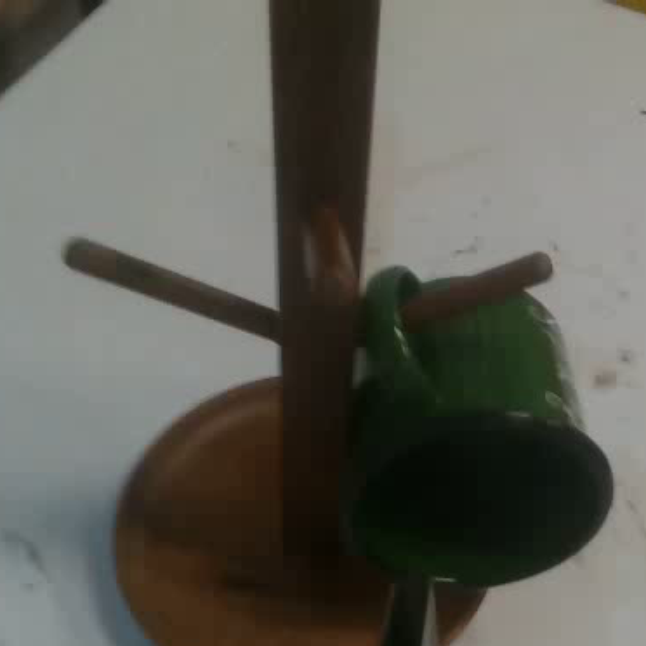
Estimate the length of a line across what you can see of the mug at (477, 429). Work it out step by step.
Real size ~ 7.4 cm
Edge pixels: (355, 419), (590, 440)
Size in pixels = sqrt((590 - 355)**2 + (440 - 419)**2) = 236 px
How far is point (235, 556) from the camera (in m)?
0.412
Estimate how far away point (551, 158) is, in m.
0.591
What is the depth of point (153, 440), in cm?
44.9
